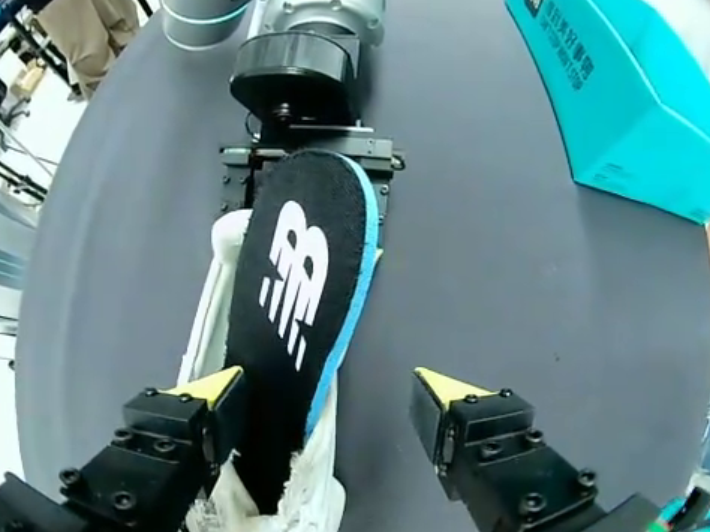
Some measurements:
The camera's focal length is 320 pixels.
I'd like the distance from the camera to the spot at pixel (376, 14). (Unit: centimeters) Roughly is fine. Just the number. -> 18
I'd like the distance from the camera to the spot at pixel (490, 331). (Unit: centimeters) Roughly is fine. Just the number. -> 23
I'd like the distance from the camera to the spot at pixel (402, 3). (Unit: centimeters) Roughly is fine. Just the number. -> 33
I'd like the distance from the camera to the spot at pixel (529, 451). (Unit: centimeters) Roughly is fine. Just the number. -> 7
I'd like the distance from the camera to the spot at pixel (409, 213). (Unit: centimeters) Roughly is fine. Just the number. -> 25
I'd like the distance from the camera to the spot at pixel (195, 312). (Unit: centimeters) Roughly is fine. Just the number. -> 23
